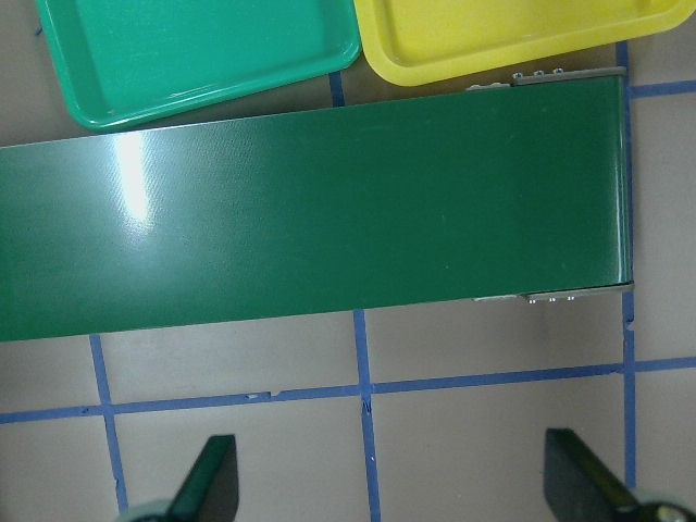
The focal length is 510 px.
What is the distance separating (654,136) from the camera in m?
0.42

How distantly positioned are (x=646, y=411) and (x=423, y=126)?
33.4cm

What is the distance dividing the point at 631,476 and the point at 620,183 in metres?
0.29

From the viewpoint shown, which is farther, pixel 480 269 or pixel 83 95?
pixel 83 95

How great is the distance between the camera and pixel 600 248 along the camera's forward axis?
371 mm

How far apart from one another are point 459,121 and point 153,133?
0.22 meters

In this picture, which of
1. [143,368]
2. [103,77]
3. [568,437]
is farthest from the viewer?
[143,368]

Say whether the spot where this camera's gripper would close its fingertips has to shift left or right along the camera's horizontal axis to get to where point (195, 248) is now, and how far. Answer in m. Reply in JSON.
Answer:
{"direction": "left", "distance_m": 0.129}

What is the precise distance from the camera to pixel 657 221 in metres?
0.43

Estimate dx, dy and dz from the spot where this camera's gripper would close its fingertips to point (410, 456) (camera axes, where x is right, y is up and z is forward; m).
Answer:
(0.045, -0.126, 0.315)

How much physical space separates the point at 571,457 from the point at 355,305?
26.0 centimetres

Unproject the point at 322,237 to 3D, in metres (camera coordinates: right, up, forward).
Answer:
(-0.021, 0.018, 0.377)

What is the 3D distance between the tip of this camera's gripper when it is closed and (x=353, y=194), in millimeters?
238

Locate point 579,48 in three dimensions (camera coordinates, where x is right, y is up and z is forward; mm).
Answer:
(178, 166, 393)

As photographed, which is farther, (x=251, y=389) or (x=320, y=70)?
(x=251, y=389)

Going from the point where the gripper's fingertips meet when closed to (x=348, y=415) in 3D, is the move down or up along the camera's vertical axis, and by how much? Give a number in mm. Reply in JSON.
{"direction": "down", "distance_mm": 87}

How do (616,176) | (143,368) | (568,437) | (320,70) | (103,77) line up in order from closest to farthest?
(568,437)
(616,176)
(320,70)
(103,77)
(143,368)

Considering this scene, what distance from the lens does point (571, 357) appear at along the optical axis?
1.493 feet

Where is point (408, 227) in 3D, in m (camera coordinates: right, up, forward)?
(0.043, 0.025, 0.374)

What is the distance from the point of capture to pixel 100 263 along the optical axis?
38.6cm

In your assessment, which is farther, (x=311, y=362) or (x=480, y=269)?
(x=311, y=362)

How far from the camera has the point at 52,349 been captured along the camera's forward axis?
1.553ft

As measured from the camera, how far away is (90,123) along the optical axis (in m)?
0.41

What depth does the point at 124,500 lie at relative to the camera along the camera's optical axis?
0.49 metres

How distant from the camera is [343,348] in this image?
46.2cm

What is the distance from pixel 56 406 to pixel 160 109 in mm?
300

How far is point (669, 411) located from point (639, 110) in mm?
271
